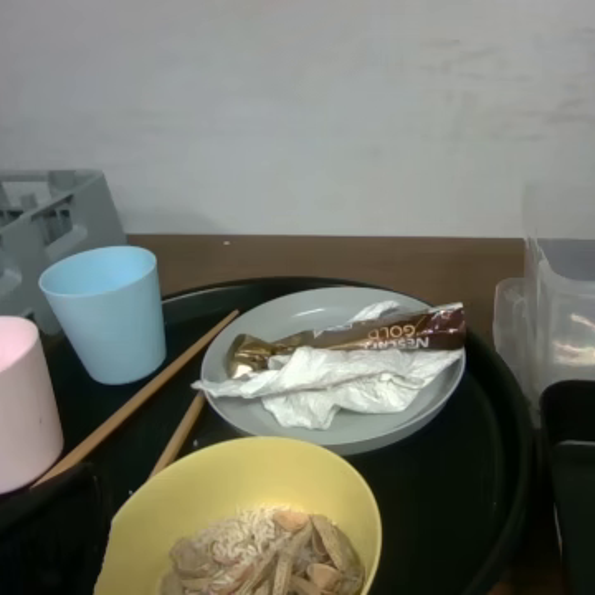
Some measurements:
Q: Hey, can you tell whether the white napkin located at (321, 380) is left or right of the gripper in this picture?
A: left
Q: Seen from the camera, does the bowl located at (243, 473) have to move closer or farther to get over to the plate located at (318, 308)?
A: farther
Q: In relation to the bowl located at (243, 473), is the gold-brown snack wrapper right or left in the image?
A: right
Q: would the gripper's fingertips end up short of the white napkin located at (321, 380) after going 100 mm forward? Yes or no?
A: Yes
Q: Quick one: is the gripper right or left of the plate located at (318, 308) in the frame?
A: right
